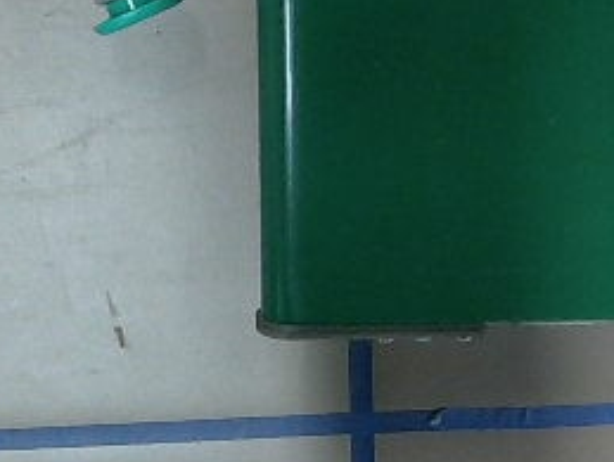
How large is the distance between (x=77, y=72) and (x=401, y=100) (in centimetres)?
14.3

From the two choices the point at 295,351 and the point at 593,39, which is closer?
the point at 593,39

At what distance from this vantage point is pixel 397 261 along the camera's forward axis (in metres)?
0.391

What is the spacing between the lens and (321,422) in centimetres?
48.8

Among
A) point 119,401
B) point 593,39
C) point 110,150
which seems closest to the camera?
point 593,39

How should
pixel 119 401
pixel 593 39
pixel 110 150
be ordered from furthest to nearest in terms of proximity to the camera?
pixel 119 401, pixel 110 150, pixel 593 39

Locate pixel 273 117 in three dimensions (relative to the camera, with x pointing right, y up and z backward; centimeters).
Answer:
(-1.2, 4.0, -38.0)

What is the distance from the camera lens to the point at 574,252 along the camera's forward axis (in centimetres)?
39.3

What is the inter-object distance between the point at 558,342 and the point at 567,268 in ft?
0.318

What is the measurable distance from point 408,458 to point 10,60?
242 mm

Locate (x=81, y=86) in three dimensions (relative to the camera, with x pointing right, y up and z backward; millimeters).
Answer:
(-92, 59, -443)

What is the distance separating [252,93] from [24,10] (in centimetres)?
9.8

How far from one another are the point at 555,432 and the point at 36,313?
0.756 ft

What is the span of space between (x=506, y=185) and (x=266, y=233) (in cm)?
8.5

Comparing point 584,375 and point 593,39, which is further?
point 584,375

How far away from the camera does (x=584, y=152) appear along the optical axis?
38.6 centimetres

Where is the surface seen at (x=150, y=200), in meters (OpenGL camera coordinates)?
(-0.065, 0.013, -0.457)

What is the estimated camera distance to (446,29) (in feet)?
1.223

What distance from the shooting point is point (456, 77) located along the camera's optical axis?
377 mm

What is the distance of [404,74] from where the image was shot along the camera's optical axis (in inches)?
14.80

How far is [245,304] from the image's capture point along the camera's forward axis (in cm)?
47.1

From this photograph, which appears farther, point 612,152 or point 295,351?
point 295,351

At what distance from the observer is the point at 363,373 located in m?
0.483
